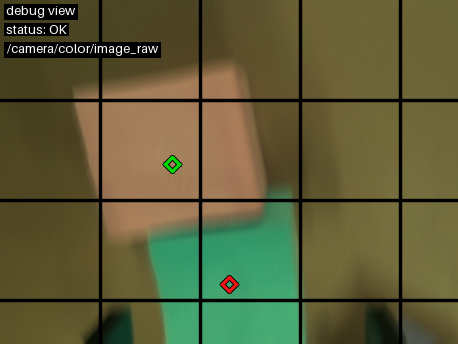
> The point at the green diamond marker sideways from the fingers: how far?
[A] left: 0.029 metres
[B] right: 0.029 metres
A
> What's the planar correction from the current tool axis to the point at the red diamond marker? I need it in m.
left: 0.008 metres / up: 0.014 metres
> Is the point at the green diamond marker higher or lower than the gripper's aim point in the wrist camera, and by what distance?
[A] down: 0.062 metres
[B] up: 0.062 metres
B
